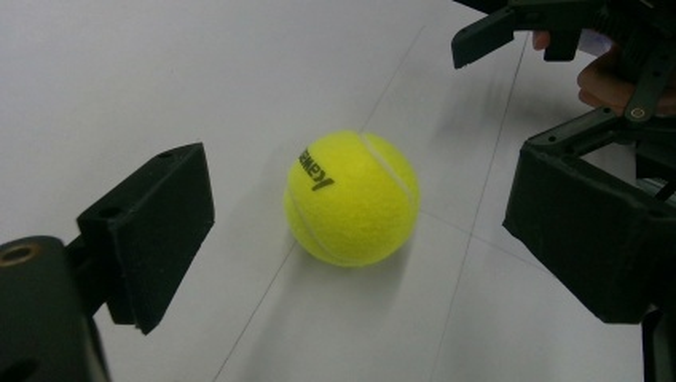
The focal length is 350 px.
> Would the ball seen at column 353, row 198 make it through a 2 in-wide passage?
No.
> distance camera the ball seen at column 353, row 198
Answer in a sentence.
From the lens, the ball seen at column 353, row 198 is about 144 mm away.
